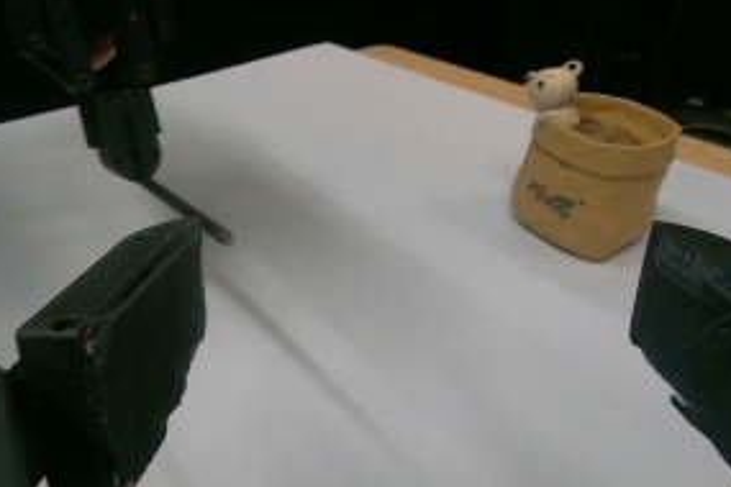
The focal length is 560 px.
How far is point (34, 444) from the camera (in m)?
0.067
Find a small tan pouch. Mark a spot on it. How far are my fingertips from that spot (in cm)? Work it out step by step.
Where the fingertips would meet: pixel (407, 257), depth ≈ 11.2 cm
Small tan pouch: pixel (591, 175), depth ≈ 30.5 cm
Ahead = object depth − fingertip depth = 30.5 − 11.2 = 19.3 cm
Right of the fingertips ≈ 11.6 cm
Down from the fingertips ≈ -3.4 cm
Straight-line distance = √(ahead² + right² + down²) = √(19.3² + 11.6² + (-3.4)²) = 22.8 cm
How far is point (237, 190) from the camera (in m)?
0.416
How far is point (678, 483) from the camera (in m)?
0.217
